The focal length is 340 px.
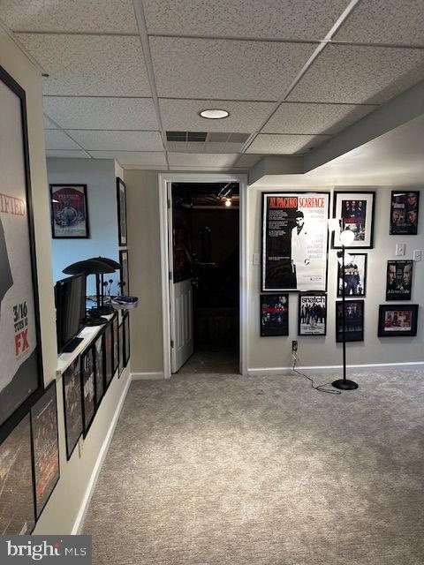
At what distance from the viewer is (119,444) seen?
2553 mm

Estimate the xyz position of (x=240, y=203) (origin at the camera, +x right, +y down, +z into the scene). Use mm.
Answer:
(309, -850, 3662)

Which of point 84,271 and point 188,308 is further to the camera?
point 188,308

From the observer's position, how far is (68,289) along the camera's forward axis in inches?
67.7

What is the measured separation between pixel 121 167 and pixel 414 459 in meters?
3.43

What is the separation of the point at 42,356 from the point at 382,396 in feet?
10.3

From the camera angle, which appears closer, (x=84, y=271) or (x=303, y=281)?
(x=84, y=271)

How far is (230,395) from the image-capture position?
3373mm

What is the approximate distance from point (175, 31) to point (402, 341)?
13.0 feet

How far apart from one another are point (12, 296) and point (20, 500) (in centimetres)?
69

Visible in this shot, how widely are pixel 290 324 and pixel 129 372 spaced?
6.07 feet

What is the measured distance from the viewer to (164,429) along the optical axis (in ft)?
9.08

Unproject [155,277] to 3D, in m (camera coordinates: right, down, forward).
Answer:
(-0.60, -0.05, 3.67)

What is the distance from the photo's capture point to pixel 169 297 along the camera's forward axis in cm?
373

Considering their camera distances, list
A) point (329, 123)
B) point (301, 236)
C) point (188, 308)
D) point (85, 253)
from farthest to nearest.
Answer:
1. point (188, 308)
2. point (301, 236)
3. point (85, 253)
4. point (329, 123)

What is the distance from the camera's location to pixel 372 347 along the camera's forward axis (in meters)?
3.93

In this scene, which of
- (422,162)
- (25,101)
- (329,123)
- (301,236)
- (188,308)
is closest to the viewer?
(25,101)

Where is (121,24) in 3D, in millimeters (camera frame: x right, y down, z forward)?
(-290, -829, 1093)

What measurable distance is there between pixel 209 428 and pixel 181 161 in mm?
2353

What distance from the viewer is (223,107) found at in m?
1.80

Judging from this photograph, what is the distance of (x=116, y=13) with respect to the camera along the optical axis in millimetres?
1039

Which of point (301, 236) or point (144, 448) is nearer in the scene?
point (144, 448)

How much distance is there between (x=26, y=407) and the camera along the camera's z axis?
1.19 meters
